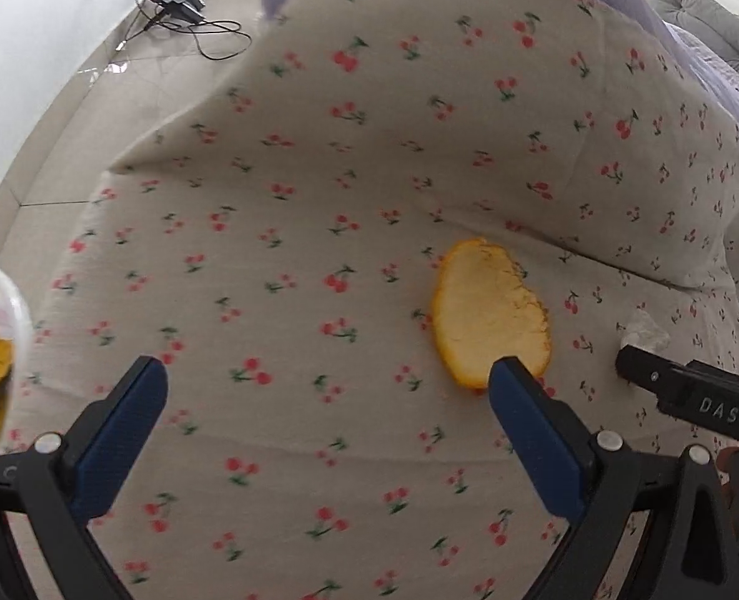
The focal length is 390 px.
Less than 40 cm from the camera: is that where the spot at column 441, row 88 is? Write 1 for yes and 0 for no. 1
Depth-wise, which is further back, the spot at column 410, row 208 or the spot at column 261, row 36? The spot at column 410, row 208
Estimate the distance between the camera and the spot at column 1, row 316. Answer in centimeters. 16.4 cm
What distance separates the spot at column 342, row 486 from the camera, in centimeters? 15.1 cm
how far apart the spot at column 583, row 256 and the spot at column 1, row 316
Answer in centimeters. 39.3 cm
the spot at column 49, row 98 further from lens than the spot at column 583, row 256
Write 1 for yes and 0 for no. 1
